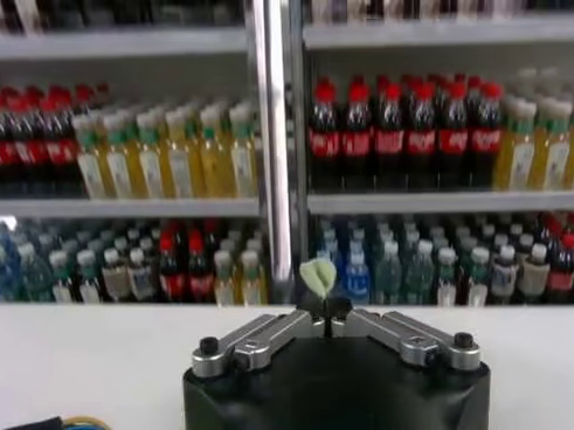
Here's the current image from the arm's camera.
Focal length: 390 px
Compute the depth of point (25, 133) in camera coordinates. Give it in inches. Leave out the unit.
36.7

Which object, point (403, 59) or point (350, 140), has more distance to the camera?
point (403, 59)

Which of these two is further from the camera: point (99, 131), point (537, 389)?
point (99, 131)

